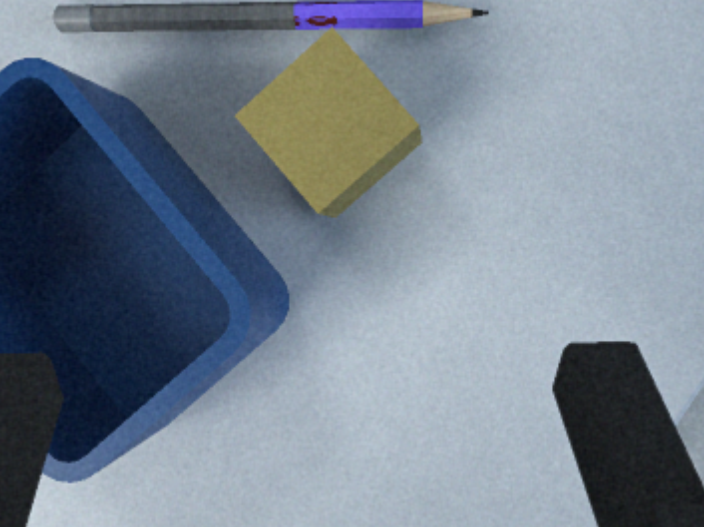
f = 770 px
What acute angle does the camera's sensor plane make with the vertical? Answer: About 83 deg.
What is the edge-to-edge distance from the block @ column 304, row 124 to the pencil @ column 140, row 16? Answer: About 0.8 centimetres.
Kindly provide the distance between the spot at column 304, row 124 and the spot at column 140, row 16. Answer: About 7.5 centimetres.
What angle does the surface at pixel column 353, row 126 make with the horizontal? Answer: About 0 deg.
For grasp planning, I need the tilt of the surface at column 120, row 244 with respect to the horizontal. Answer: About 0 deg.
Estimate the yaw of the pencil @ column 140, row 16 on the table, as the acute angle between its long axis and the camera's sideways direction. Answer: About 2 deg.
